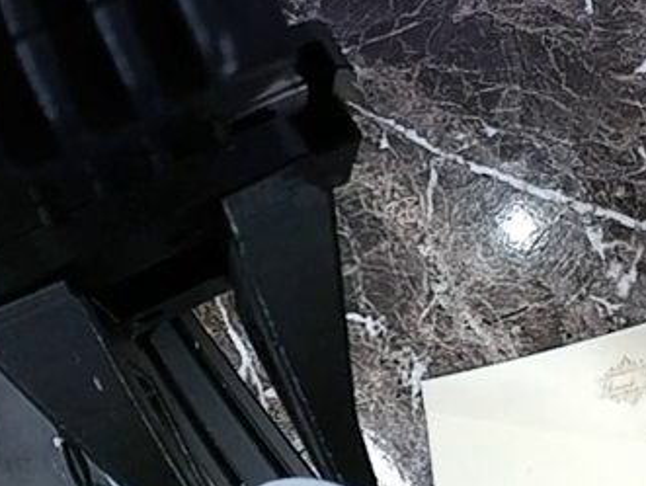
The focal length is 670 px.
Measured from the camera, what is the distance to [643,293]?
31.7 centimetres

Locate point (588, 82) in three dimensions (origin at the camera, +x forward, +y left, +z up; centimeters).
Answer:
(36.7, -15.8, 9.2)

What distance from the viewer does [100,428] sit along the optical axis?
0.107 metres

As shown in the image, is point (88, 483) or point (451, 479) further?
point (88, 483)

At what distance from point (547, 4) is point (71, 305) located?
38.3 centimetres

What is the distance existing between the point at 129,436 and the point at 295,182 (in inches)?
2.07

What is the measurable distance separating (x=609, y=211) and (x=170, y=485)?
0.975 feet

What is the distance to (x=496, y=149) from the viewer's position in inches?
15.18

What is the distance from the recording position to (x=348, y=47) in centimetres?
47.1

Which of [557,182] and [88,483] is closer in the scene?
[557,182]

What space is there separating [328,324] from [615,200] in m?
0.274

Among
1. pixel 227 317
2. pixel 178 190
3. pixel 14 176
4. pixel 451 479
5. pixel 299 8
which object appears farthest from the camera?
pixel 299 8

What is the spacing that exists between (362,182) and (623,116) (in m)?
0.168

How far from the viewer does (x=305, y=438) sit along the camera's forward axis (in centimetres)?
12.0

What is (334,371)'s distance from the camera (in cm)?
11.8

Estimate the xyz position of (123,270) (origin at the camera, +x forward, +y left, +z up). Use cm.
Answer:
(11.8, 3.6, -0.5)

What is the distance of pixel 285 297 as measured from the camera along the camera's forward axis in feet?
0.378

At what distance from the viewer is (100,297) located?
0.130 metres

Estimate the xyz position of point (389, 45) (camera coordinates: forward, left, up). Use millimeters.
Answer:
(452, -47, 137)

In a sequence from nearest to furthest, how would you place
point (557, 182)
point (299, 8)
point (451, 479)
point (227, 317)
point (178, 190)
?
point (178, 190)
point (451, 479)
point (557, 182)
point (227, 317)
point (299, 8)

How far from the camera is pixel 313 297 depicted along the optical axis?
0.382 ft

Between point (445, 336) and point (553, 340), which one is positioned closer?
point (553, 340)

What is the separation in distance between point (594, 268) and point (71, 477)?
0.389 m
